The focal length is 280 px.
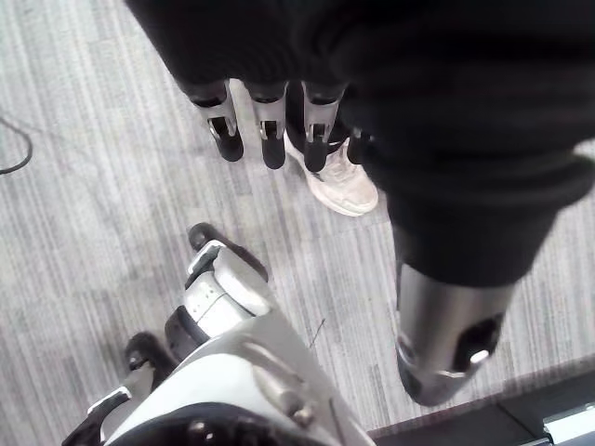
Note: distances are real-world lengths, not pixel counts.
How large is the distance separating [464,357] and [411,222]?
0.188 feet

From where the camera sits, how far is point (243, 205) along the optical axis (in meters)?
0.551

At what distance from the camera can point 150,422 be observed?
0.131 m

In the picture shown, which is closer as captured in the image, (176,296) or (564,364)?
(176,296)

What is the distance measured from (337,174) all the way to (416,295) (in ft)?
1.610

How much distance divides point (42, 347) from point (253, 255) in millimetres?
449

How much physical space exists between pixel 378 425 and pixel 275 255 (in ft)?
1.414

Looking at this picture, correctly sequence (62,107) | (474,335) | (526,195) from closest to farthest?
(526,195) < (474,335) < (62,107)

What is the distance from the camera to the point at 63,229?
20.92 inches

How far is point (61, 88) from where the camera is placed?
508 mm

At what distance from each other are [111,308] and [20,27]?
0.538 metres

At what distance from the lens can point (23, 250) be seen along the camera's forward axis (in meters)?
0.530

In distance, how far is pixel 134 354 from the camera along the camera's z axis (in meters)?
0.533

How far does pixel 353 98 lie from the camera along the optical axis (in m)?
0.065

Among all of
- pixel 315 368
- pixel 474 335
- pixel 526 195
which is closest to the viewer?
pixel 526 195

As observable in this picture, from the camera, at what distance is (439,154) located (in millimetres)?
62

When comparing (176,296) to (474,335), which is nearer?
(474,335)

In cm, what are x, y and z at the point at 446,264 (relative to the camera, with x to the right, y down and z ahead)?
(4.0, 0.9, 7.9)

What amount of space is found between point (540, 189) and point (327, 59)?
0.180 feet

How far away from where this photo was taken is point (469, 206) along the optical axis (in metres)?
0.066

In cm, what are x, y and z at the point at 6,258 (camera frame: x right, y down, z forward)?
(-56.9, 5.3, 52.9)

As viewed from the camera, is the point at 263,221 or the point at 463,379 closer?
the point at 463,379

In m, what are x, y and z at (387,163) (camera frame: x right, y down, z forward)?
(0.020, -0.017, 0.070)
